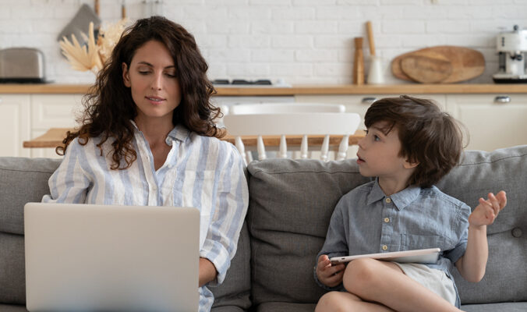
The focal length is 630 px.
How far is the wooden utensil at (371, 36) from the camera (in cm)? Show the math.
Edges: (368, 20), (372, 56)
Actual size ≈ 25.2 cm
Size in the image = √((372 - 368)² + (56 - 20)²) = 36 px
Distance from the camera = focal length · actual size / size in the image = 630 · 25.2 / 36 = 441.0 cm
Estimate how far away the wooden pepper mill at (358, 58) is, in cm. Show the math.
Edges: (358, 37), (358, 85)
Actual size ≈ 34.1 cm
Size in the image = 85 - 37 = 48 px
Distance from the camera = focal length · actual size / size in the image = 630 · 34.1 / 48 = 447.6 cm
